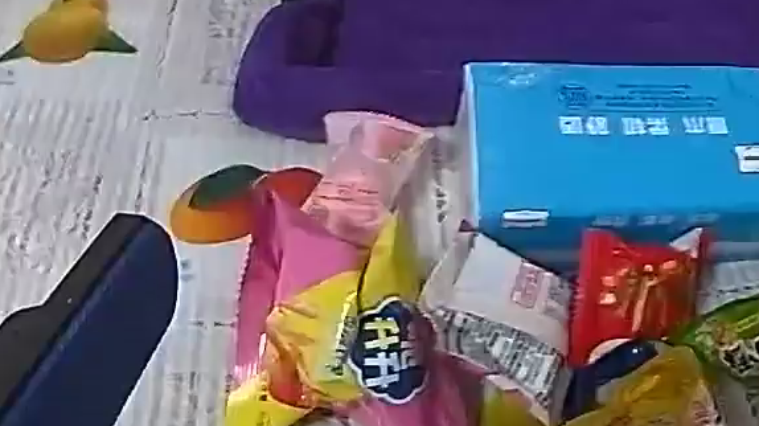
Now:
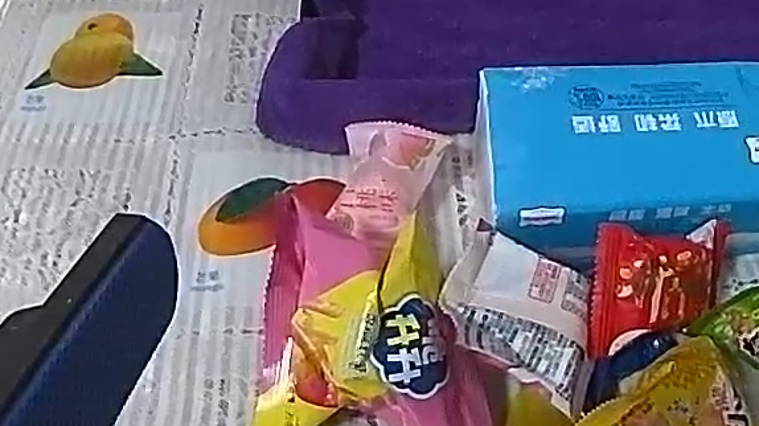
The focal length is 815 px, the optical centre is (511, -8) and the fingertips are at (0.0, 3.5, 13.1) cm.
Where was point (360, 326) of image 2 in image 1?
[338, 328]
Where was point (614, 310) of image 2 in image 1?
[595, 317]
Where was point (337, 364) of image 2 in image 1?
[313, 366]
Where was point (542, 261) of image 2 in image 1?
[525, 264]
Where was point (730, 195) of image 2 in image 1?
[716, 203]
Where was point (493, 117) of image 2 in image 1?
[478, 113]
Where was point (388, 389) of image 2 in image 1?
[364, 393]
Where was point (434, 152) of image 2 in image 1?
[414, 146]
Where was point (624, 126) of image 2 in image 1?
[612, 128]
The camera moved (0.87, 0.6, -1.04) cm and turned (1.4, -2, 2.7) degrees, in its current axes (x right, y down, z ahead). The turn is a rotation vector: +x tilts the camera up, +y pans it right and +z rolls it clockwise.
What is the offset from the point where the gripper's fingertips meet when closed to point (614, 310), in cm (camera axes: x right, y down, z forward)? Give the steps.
In image 1: (595, 317)
Lens distortion: noticeable, but triangulation still works here
With the camera's turn undone = (595, 317) rotated by (-1.4, 2, -2.7) degrees = (641, 337)
Parallax in x = 641 - 614 = 27 px
Pixels from centre = 641 - 511 = 130 px
Depth = (focal length * move right - pixels from centre * move ahead) / parallax = (815 * 0.87 - 130 * (-1.04)) / 27 = (709.05 - (-135.2)) / 27 = 844.25 / 27 = 31.3 cm
Right of the camera ~ 4.2 cm
Down from the camera ~ 13.0 cm
From the fingertips = (right, down, depth) - fingertips = (4.2, 13.0, 31.3) - (0.0, 3.5, 13.1) = (4.2, 9.5, 18.2) cm
Would the fingertips close on that exact spot? no
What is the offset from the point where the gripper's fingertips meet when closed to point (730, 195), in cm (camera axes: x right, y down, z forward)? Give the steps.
In image 1: (716, 203)
Lens distortion: small
With the camera's turn undone = (716, 203) rotated by (-1.4, 2, -2.7) degrees = (758, 216)
Parallax in x = 758 - 730 = 28 px
Pixels from centre = 758 - 511 = 247 px
Depth = (focal length * move right - pixels from centre * move ahead) / parallax = (815 * 0.87 - 247 * (-1.04)) / 28 = (709.05 - (-256.88)) / 28 = 965.93 / 28 = 34.5 cm
Right of the camera ~ 9.8 cm
Down from the camera ~ 9.0 cm
From the fingertips = (right, down, depth) - fingertips = (9.8, 9.0, 34.5) - (0.0, 3.5, 13.1) = (9.8, 5.5, 21.4) cm
Would the fingertips close on that exact spot? no
